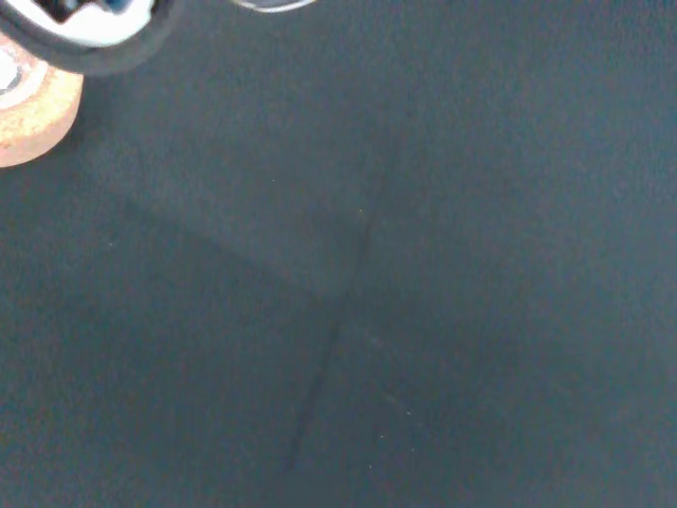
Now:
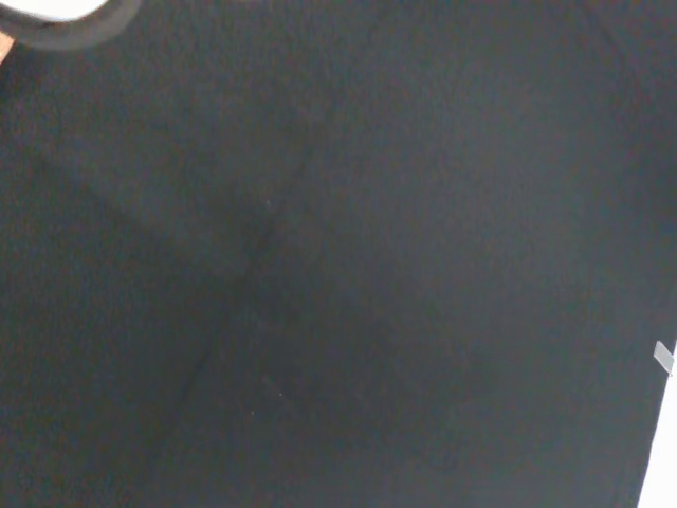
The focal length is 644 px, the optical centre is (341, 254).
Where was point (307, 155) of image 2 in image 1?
[393, 157]
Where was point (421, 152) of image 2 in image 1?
[518, 137]
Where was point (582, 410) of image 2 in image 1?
out of view
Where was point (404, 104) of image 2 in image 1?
[489, 90]
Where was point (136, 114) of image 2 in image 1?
[215, 144]
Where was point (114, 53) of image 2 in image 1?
[185, 89]
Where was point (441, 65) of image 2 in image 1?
[523, 43]
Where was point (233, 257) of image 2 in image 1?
[332, 272]
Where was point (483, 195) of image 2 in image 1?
[599, 171]
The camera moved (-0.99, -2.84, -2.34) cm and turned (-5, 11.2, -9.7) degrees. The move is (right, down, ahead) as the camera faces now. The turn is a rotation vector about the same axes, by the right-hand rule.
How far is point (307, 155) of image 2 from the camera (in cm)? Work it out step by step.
Match in image 1: (393, 157)
Lens distortion: small
Without the rotation = (393, 157) rotated by (5, -11.2, 9.7) degrees = (288, 98)
Shift in y = 98 - 155 = -57 px
Pixels from centre = 98 - 254 = -156 px
Depth = (focal length × move down - pixels from centre × move ahead) / shift = (644 × (-2.84) - (-156) × (-2.34)) / (-57) = (-1828.96 - 365.04) / (-57) = -2194 / (-57) = 38.5 cm
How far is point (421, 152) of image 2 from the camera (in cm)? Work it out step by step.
Match in image 1: (518, 137)
Lens distortion: small
Without the rotation = (518, 137) rotated by (5, -11.2, 9.7) degrees = (412, 104)
Shift in y = 104 - 152 = -48 px
Pixels from centre = 104 - 254 = -150 px
Depth = (focal length × move down - pixels from centre × move ahead) / shift = (644 × (-2.84) - (-150) × (-2.34)) / (-48) = (-1828.96 - 351) / (-48) = -2179.96 / (-48) = 45.4 cm
